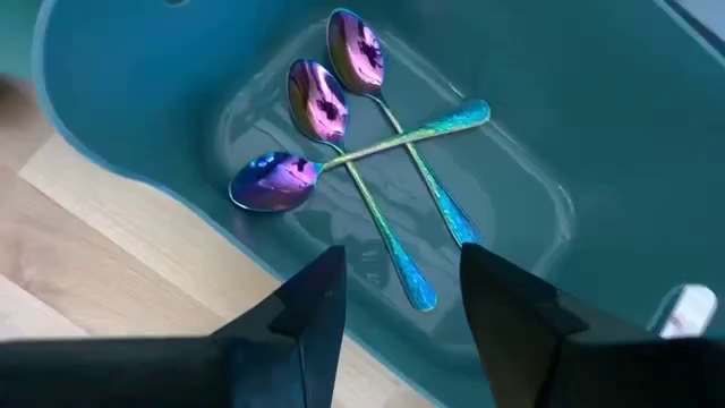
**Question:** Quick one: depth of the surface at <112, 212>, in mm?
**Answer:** Around 219 mm.

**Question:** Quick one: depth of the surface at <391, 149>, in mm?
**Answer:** Around 251 mm.

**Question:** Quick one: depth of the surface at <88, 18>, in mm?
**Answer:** Around 123 mm.

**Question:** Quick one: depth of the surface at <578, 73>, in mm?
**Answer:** Around 192 mm.

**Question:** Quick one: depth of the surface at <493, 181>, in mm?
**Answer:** Around 259 mm.

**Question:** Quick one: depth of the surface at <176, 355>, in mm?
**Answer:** Around 36 mm.

